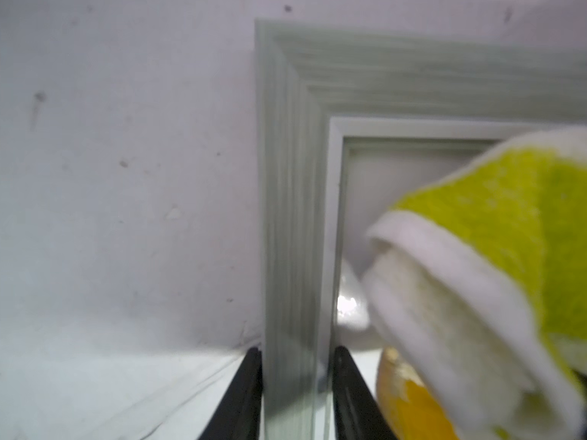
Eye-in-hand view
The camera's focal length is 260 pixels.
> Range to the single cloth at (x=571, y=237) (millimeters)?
56mm
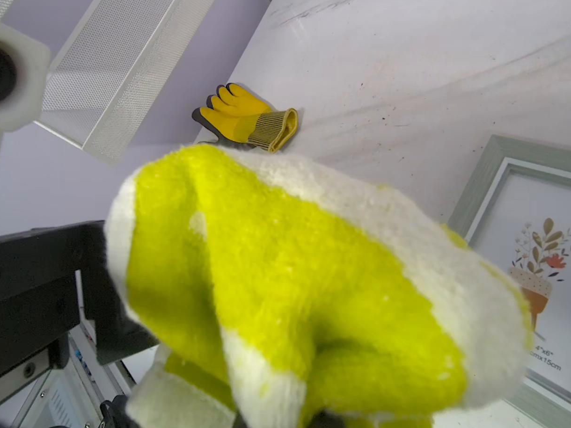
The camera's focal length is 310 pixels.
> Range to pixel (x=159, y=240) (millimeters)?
80mm
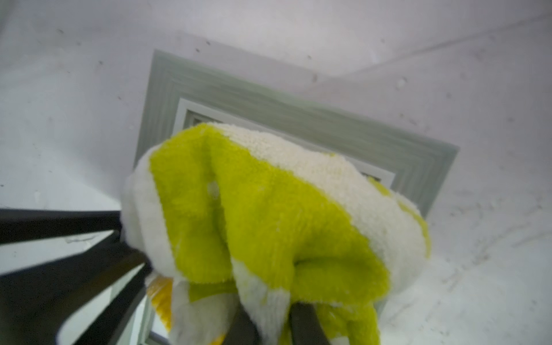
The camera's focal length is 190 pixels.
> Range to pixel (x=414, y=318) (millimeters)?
109mm
